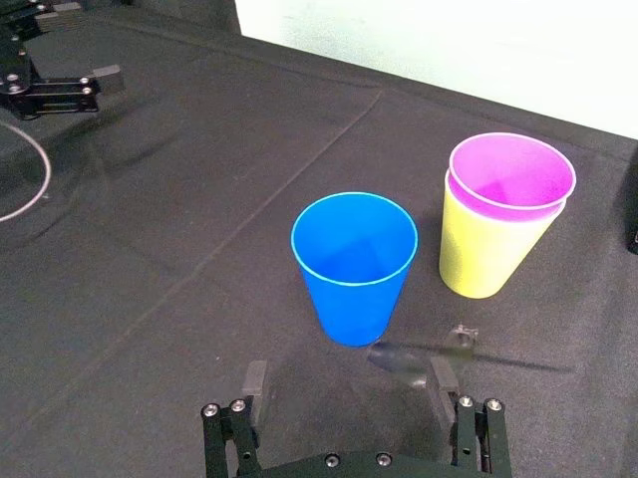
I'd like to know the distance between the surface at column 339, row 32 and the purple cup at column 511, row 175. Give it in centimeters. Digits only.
67.7
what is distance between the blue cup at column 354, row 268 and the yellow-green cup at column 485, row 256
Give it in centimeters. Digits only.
8.2
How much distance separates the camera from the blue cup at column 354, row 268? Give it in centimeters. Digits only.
26.1
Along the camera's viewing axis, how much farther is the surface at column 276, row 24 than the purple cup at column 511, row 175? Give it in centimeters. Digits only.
63.4
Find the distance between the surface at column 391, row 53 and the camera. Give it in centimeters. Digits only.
74.8
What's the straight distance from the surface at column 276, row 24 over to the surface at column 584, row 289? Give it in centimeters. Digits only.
85.4
